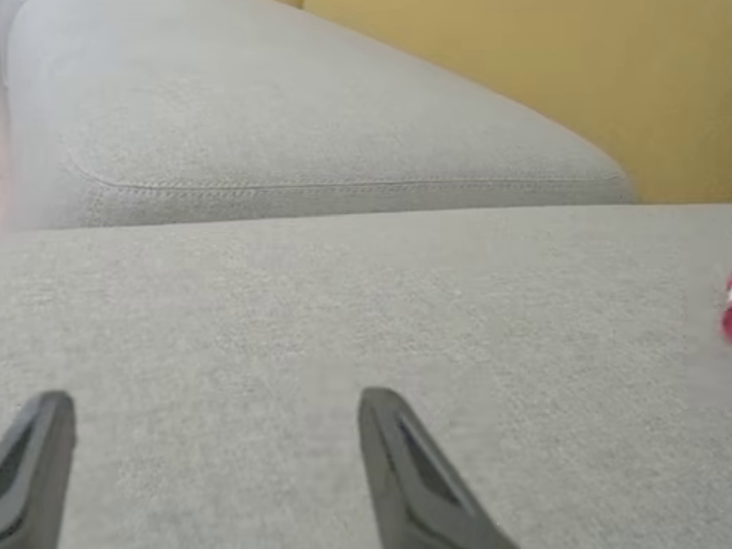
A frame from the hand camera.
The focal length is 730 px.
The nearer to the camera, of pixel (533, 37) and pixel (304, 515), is pixel (304, 515).
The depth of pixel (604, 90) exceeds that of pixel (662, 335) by 54.0 cm.
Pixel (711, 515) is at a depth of 22.3 cm.
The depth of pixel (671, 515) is 21.9 cm.
